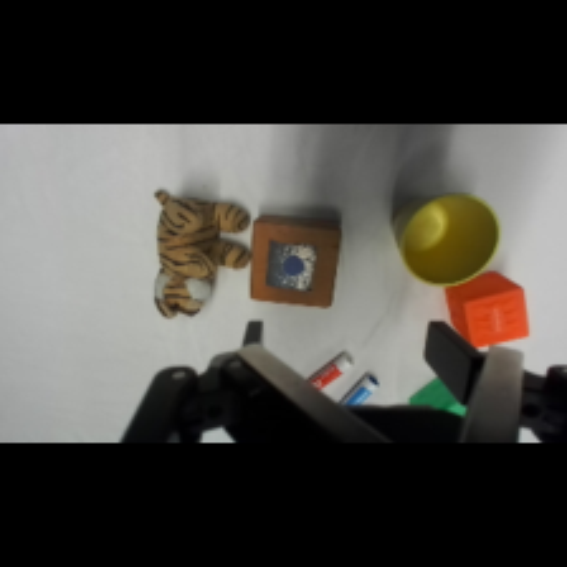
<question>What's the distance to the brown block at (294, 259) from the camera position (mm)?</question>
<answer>323</answer>
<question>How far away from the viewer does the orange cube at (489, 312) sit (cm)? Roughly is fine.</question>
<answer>31</answer>
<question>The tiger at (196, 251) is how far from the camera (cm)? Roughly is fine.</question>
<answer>30</answer>
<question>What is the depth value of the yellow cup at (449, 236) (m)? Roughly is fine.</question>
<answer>0.33</answer>
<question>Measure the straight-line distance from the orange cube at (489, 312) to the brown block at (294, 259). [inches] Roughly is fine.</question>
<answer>8</answer>
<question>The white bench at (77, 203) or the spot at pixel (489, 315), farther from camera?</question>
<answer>white bench at (77, 203)</answer>
